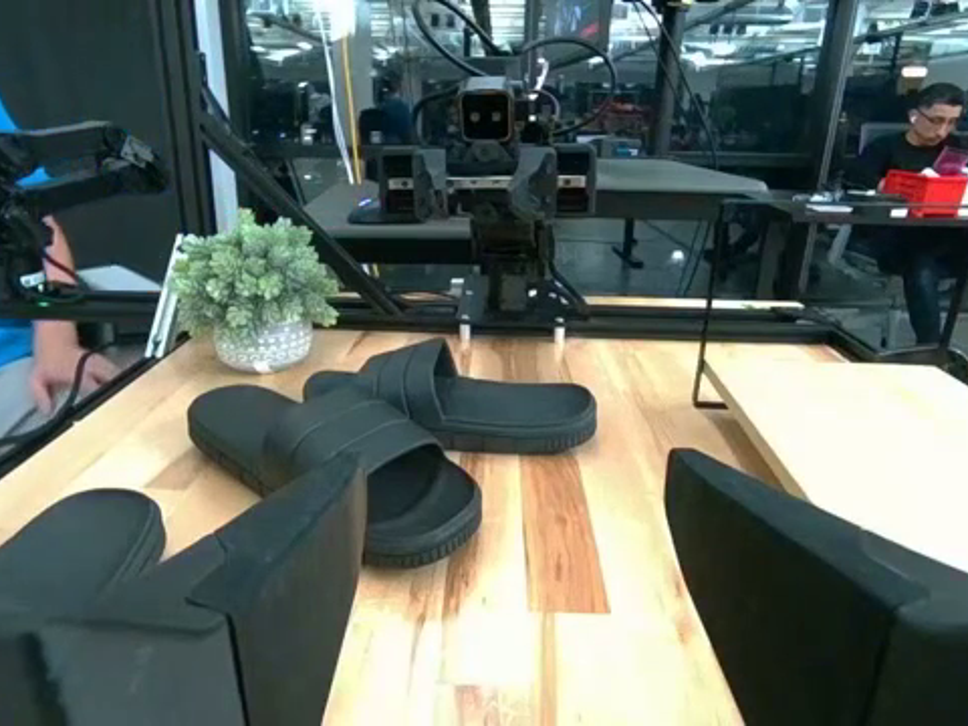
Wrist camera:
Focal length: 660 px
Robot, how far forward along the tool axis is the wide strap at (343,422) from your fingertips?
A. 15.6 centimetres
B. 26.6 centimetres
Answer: B.
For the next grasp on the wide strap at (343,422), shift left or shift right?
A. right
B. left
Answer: B.
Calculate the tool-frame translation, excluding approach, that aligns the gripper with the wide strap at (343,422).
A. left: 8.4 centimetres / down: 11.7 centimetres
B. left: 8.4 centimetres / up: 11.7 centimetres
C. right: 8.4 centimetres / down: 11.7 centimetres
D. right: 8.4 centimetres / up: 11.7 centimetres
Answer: A.
